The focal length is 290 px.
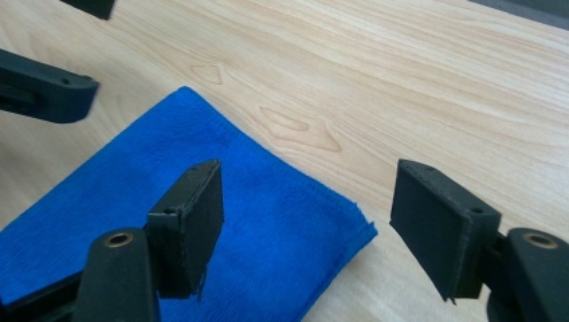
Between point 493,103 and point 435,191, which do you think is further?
point 493,103

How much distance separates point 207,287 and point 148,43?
199mm

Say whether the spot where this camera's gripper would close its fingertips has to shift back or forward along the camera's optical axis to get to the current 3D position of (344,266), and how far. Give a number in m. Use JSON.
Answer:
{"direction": "forward", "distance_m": 0.020}

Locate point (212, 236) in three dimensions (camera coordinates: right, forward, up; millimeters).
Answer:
(-21, 85, -22)

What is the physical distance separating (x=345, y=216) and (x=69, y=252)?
14.2cm

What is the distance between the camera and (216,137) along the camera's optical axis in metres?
0.17

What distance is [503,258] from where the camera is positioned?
0.206 feet

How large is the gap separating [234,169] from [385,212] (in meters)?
0.09

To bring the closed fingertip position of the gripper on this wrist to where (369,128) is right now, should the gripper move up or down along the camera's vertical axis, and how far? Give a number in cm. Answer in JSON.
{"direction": "up", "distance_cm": 2.9}

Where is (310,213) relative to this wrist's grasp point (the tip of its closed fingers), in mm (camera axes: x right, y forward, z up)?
(5, 33, -18)

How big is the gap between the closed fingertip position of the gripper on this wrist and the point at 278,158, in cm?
5.4

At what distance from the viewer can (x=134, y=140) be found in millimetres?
168

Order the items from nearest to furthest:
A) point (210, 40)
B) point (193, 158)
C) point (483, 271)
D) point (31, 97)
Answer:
point (483, 271) < point (31, 97) < point (193, 158) < point (210, 40)

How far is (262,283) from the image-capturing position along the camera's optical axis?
0.449 ft

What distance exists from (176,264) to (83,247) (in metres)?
0.12

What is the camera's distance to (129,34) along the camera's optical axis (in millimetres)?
244

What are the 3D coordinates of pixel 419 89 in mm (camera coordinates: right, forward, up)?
(93, 199, 50)

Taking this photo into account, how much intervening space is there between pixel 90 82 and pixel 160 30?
0.15 meters

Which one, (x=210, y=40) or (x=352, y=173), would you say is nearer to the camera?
(x=352, y=173)

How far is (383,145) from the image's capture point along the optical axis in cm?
17.8

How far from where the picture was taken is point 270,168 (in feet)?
0.53

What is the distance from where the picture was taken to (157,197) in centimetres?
16.1

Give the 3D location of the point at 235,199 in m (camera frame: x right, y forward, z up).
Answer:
(-0.026, 0.160, -0.021)

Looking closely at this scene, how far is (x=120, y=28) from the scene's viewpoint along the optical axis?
0.815 feet

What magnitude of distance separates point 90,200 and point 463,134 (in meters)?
0.22

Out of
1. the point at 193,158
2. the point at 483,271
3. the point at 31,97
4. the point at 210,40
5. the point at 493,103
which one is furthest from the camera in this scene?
the point at 210,40
